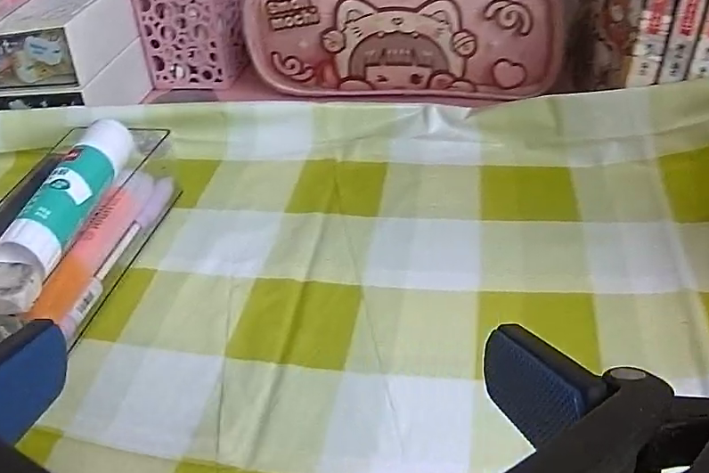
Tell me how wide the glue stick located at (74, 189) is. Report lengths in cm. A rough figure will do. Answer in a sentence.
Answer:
That'd be about 3 cm.
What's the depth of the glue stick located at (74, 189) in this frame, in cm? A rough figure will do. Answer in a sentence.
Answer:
I'd estimate 32 cm.
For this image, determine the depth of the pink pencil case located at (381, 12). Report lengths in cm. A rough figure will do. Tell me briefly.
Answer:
44 cm from the camera.
